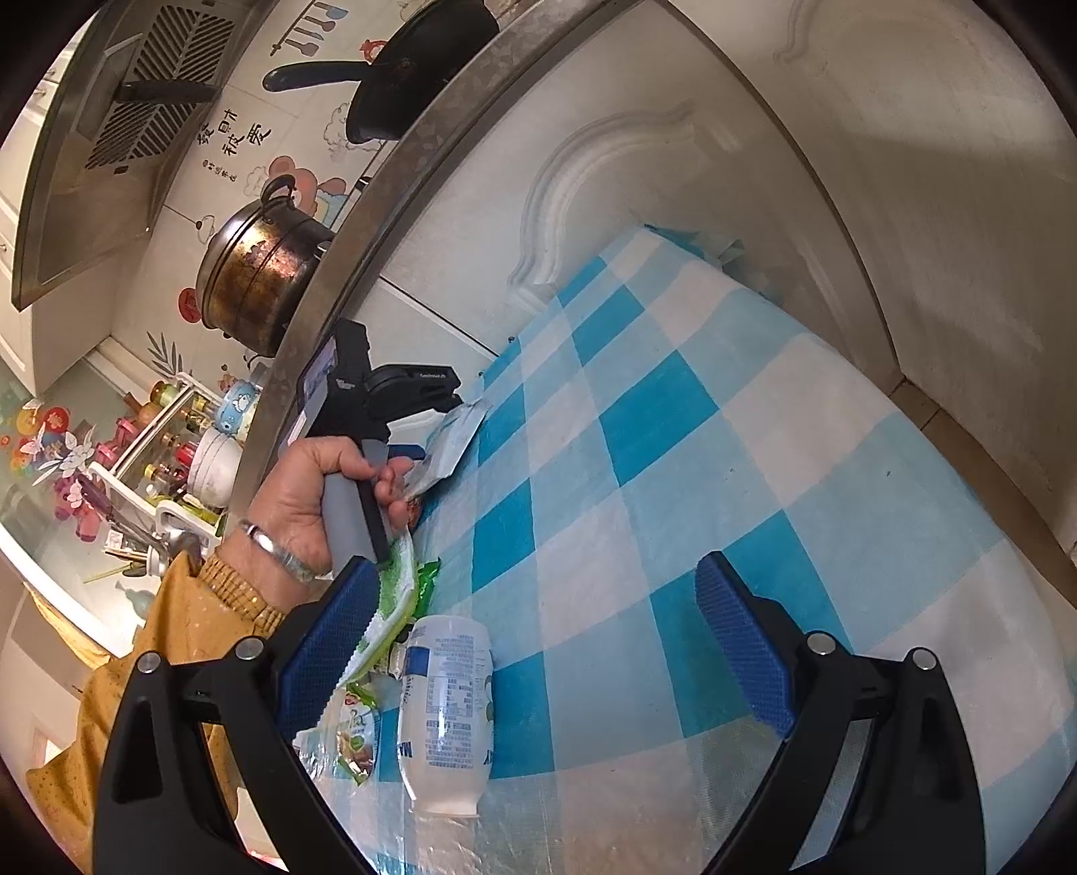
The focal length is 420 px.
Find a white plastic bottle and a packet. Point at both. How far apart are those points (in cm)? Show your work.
White plastic bottle: at (445, 707), depth ≈ 14.1 cm
Packet: at (452, 438), depth ≈ 38.3 cm
Difference across the image ≈ 12.2 cm
Depth difference = 38.3 - 14.1 = 24.2 cm
Total distance = sqrt(difference across the image^2 + depth difference^2) = sqrt(12.2^2 + 24.2^2) = 27.1 cm
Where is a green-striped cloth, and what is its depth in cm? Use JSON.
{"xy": [398, 593], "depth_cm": 24.3}
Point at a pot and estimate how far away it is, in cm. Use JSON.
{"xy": [256, 270], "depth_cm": 48.2}
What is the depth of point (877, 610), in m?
0.075
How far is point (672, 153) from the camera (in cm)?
31.4
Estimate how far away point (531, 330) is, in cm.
39.3
